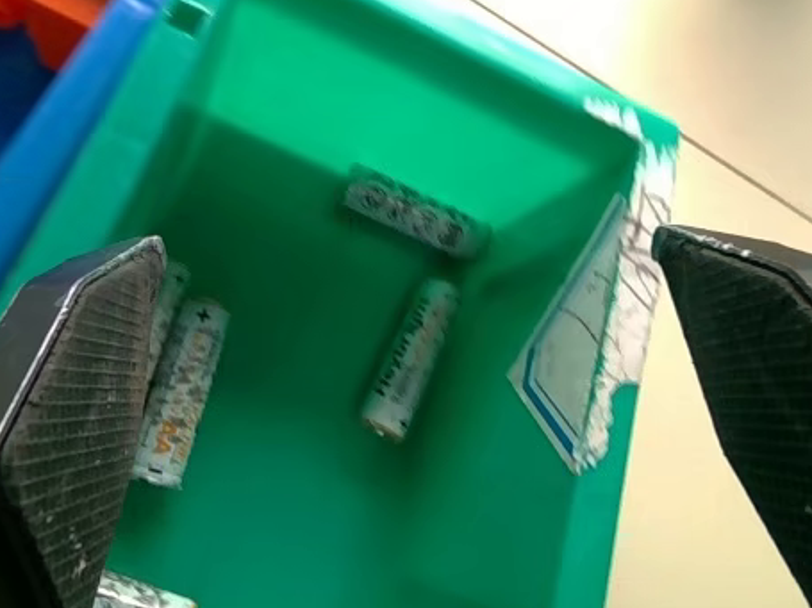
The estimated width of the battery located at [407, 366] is 1.3 cm.
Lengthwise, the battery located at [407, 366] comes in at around 4.9 cm.
